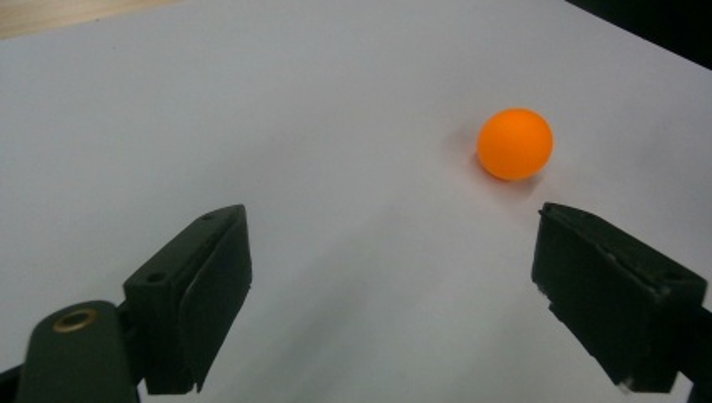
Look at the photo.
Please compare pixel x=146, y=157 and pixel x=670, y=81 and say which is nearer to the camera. pixel x=146, y=157
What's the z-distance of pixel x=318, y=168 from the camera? 20.0 centimeters
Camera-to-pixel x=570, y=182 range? 22.3 centimeters
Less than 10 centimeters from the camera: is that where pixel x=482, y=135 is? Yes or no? no
